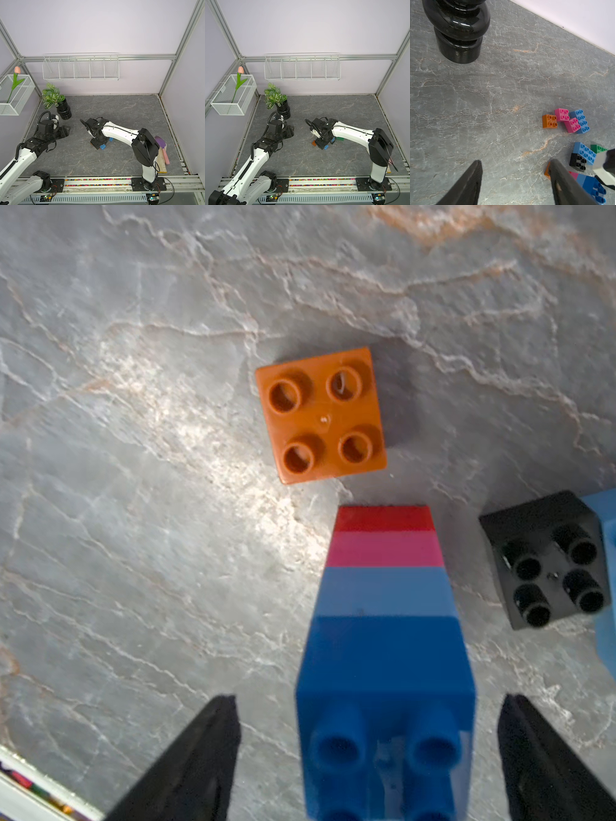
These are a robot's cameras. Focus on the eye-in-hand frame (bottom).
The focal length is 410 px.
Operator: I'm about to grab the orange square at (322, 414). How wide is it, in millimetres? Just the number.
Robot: 31
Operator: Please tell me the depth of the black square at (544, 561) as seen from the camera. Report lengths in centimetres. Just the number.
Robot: 12.6
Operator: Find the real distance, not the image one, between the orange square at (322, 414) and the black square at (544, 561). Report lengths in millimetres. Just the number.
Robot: 79
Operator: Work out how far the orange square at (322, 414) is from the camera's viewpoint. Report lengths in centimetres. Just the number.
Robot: 11.3
